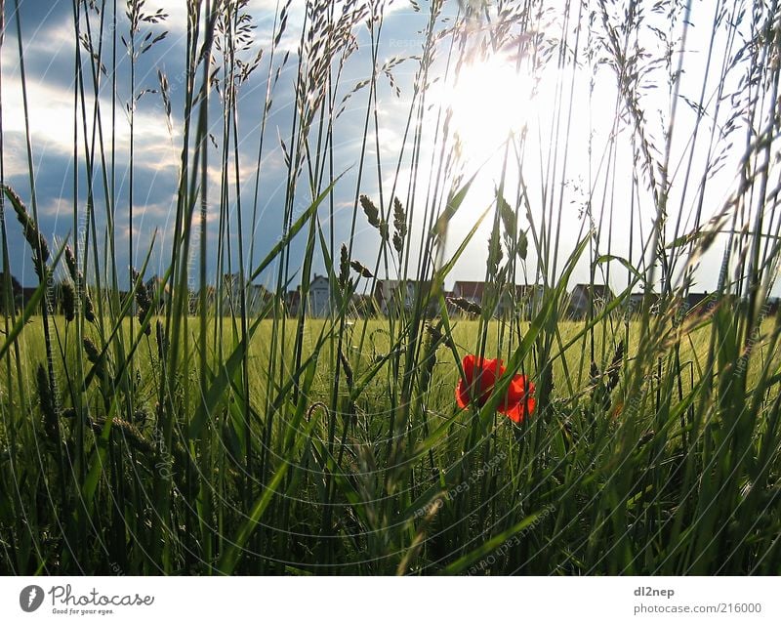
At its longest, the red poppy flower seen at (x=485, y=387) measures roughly 0.070 m.
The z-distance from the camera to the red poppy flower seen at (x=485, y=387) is 0.860 m.
